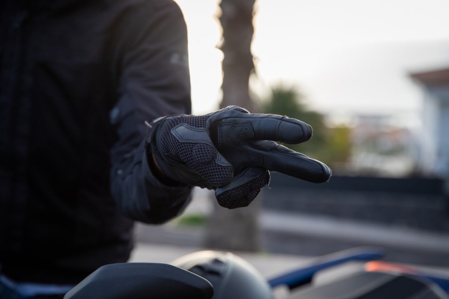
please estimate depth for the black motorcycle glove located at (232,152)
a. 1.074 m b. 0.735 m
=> b. 0.735 m
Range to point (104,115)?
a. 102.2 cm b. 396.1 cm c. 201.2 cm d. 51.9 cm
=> a. 102.2 cm
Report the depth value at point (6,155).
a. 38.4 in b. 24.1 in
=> a. 38.4 in
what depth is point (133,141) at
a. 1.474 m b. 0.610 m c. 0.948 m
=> c. 0.948 m
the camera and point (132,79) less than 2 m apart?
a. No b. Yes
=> b. Yes
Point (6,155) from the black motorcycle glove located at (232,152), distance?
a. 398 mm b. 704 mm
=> a. 398 mm
